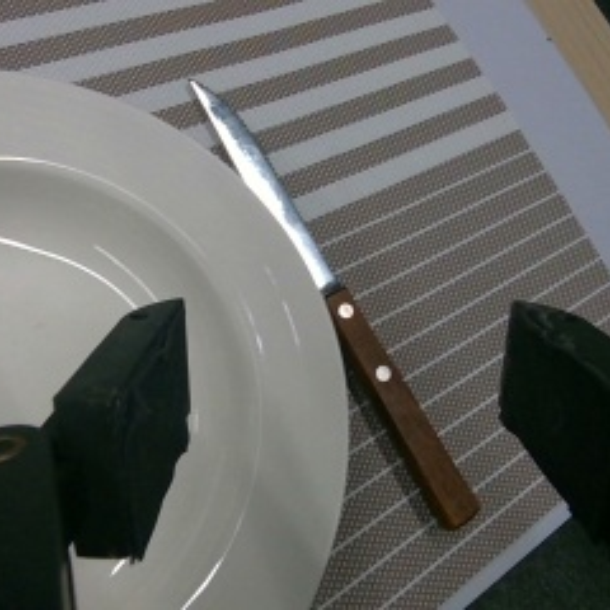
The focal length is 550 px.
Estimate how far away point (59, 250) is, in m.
0.18
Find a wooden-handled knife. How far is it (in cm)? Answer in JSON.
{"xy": [448, 491], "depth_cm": 20.1}
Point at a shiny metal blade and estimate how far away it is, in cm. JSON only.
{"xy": [252, 166], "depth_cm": 22.5}
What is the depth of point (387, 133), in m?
0.26
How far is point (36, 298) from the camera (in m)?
0.18
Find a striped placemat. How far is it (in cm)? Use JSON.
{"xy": [435, 212], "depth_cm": 25.1}
